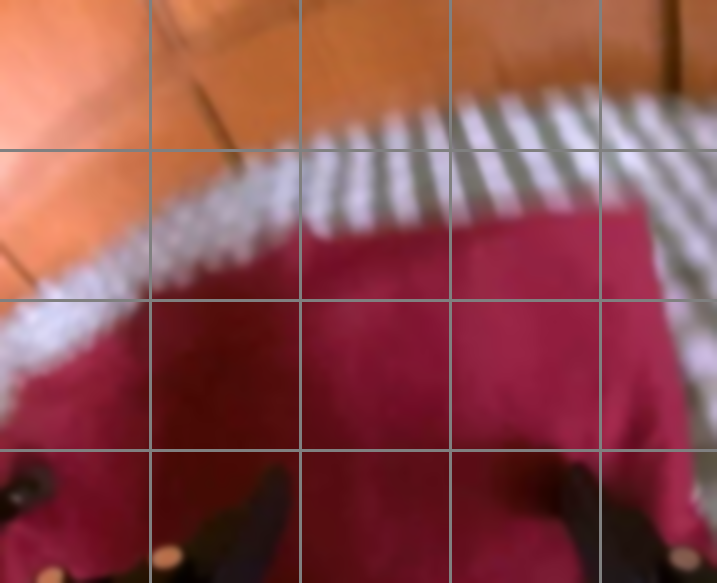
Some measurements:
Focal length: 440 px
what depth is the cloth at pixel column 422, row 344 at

around 6 inches

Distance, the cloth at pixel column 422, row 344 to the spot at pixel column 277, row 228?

around 6 inches

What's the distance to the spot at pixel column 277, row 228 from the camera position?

around 11 inches

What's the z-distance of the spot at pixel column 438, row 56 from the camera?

around 12 inches

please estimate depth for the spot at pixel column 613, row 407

around 4 inches

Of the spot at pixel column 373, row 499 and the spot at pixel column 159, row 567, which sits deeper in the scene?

the spot at pixel column 373, row 499

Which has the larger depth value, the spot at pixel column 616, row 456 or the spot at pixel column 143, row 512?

the spot at pixel column 143, row 512

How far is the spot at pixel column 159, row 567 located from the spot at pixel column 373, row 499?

around 3 inches

